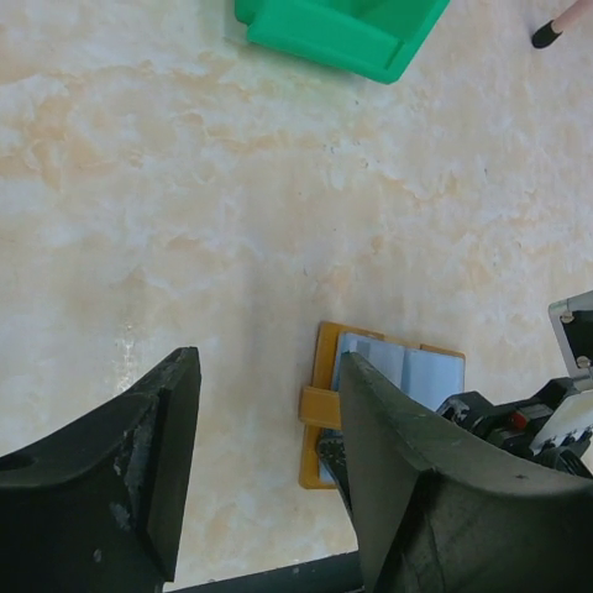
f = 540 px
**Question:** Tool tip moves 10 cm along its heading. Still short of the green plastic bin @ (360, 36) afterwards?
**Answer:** Yes.

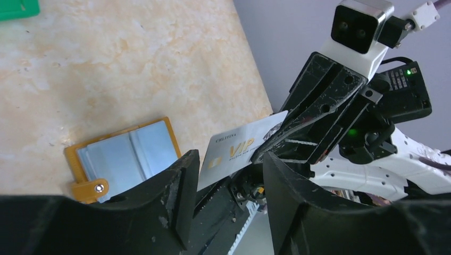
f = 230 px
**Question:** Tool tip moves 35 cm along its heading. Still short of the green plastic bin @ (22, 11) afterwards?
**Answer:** No.

